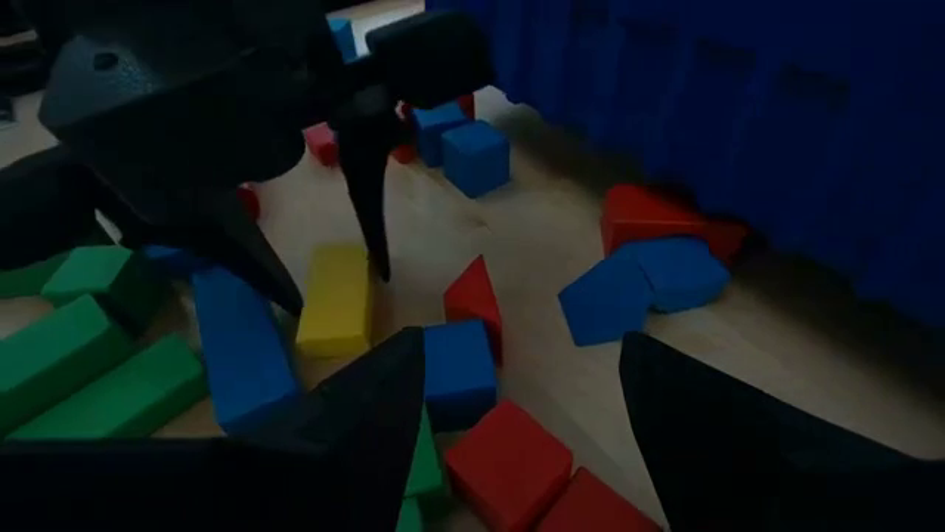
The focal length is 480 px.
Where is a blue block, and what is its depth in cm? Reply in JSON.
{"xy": [251, 377], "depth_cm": 18.9}
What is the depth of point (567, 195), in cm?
28.5
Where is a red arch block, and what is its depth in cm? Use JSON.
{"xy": [470, 302], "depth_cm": 19.2}
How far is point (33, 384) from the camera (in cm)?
17.7
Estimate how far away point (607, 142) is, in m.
0.234
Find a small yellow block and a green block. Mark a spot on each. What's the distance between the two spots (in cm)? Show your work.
Small yellow block: pixel (332, 334), depth ≈ 20.2 cm
Green block: pixel (74, 345), depth ≈ 18.4 cm
Difference in the image plane ≈ 9.5 cm
Depth difference = 20.2 - 18.4 = 1.8 cm
Total distance = sqrt(difference in the image plane^2 + depth difference^2) = sqrt(9.5^2 + 1.8^2) = 9.7 cm
